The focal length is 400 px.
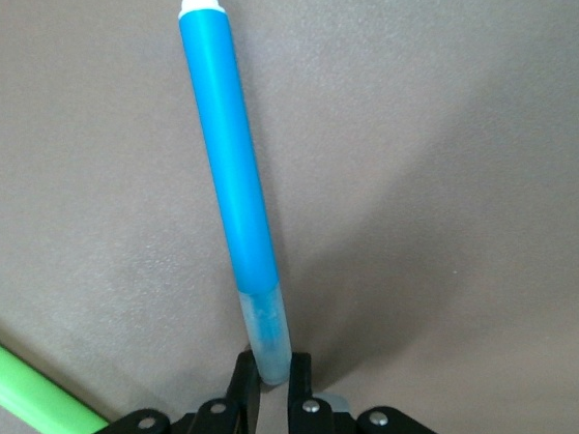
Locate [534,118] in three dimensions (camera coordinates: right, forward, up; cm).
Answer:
(8.3, 13.3, 3.3)

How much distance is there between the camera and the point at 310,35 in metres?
0.135

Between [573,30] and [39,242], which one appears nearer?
[573,30]

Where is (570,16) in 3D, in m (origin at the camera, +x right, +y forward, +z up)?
(0.091, 0.128, 0.065)

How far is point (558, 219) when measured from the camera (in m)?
0.138

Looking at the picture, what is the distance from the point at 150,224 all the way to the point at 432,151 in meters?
0.104

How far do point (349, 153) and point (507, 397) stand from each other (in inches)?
4.41

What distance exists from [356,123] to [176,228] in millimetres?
75

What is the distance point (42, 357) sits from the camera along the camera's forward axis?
16.1 centimetres

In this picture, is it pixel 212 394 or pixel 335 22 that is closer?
pixel 335 22

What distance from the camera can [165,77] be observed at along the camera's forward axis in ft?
0.459

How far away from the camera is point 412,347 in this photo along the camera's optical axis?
149 mm

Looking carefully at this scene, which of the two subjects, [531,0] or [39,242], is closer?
[531,0]

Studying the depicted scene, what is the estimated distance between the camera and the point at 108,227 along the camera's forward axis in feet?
0.493

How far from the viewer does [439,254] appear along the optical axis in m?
0.143

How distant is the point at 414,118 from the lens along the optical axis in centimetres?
13.6

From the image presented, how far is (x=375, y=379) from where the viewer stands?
5.97 inches

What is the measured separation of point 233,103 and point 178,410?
122 mm

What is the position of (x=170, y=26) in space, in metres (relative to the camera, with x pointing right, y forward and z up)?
(-0.040, 0.137, 0.064)

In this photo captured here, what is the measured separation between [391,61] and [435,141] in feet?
0.101

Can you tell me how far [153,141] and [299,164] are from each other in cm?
5.2
